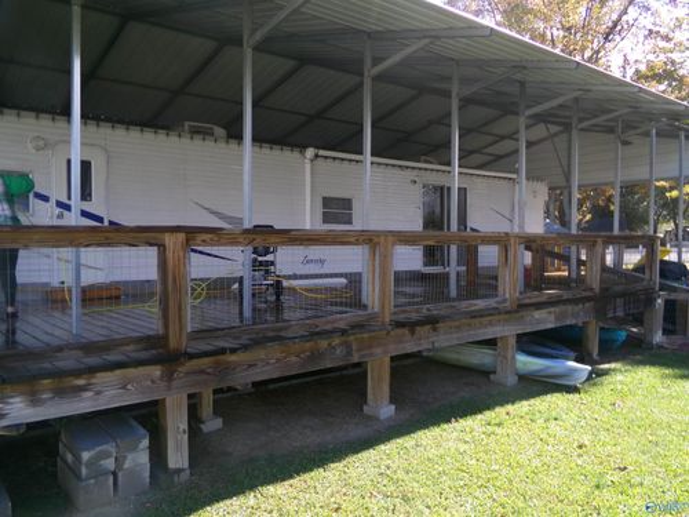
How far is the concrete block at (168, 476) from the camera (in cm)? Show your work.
Endpoints: (151, 476), (190, 478)
Real size ≈ 26.8 cm
Size in pixels = √((190 - 151)² + (478 - 476)²) = 39 px
Focal length ≈ 560 px
Distance from the camera = focal length · real size / size in pixels = 560 · 26.8 / 39 = 384.8 cm
